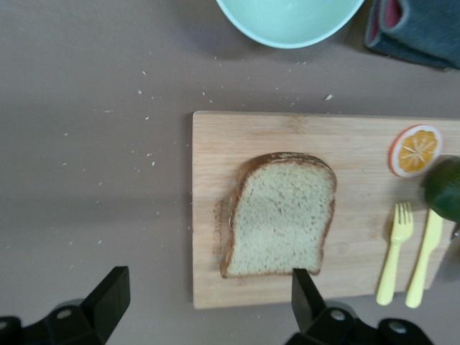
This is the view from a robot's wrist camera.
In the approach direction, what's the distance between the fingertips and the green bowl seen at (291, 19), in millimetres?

That'd be 72 mm.

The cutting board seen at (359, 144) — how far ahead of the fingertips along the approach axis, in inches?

Roughly 4.9 in ahead of the tips.

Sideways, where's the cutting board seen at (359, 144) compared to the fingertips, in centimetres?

Estimate: 14.2 cm to the right.

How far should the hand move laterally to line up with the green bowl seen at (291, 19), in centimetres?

Maybe 5.8 cm to the right.

